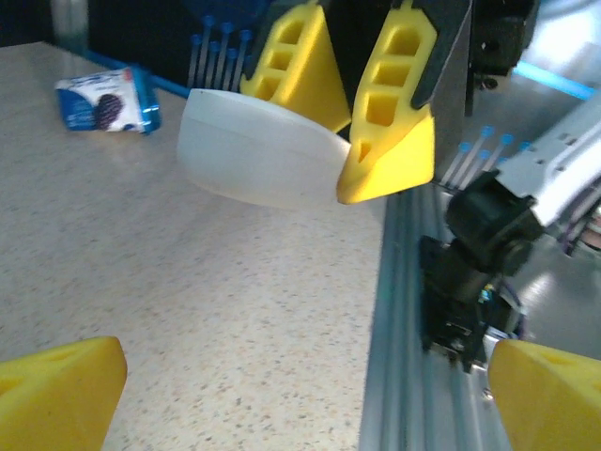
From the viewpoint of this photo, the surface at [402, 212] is 59.3 cm away.
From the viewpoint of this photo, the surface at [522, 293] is 51.1 cm away.
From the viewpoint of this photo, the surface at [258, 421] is 27.0 cm away.
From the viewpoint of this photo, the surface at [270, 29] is 14.5 cm away.
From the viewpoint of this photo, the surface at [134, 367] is 27.4 cm away.
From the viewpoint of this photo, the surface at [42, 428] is 6.6 cm away.
